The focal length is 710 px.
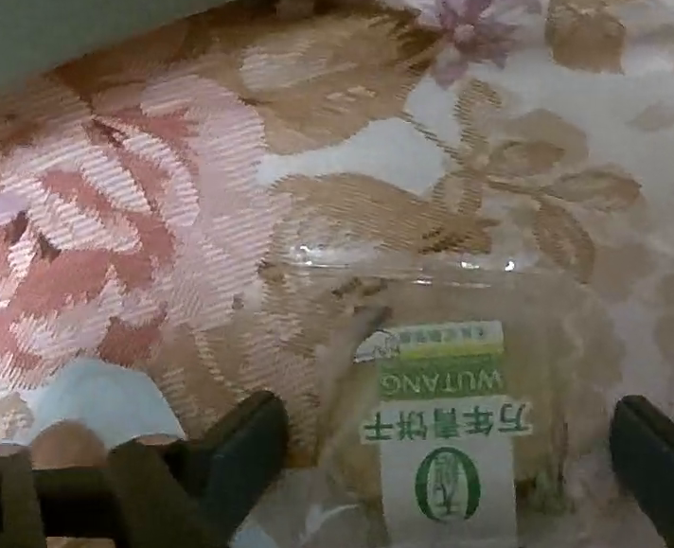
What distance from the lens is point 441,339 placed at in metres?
0.139

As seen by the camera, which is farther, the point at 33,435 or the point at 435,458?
the point at 33,435

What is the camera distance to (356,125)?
0.646 ft

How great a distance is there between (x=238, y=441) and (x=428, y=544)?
42 millimetres

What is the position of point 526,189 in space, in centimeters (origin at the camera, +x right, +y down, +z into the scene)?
(5.2, -2.3, 18.8)

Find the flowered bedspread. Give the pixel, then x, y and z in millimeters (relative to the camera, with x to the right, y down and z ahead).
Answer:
[81,214], at (-72, -16, 188)

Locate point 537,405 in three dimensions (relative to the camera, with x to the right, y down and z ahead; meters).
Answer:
(0.037, 0.025, 0.129)

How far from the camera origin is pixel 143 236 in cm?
18.9

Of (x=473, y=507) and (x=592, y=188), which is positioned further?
(x=592, y=188)

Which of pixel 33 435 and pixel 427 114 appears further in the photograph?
pixel 427 114

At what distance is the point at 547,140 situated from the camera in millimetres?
195

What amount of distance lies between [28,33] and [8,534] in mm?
99

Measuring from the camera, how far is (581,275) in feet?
0.563

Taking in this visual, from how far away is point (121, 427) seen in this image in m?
0.163

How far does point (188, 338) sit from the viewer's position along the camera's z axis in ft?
0.579

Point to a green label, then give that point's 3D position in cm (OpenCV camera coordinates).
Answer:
(446, 465), at (2.0, 3.6, 12.7)

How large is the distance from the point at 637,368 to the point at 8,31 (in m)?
0.158

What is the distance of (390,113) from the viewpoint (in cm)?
19.8
